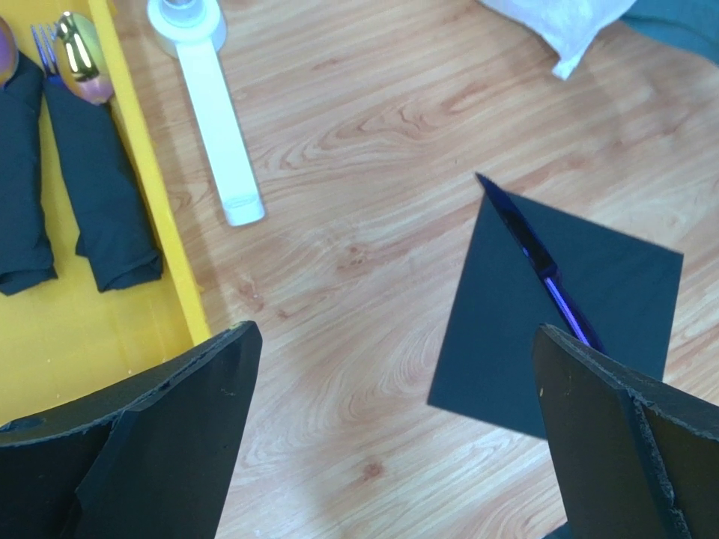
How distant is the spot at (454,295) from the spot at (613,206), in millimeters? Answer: about 177 millimeters
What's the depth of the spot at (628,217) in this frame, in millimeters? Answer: about 434 millimeters
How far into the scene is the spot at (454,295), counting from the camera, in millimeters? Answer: about 409 millimeters
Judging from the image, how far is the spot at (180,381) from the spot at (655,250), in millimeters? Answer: about 456 millimeters
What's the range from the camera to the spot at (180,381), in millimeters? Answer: about 99 millimeters
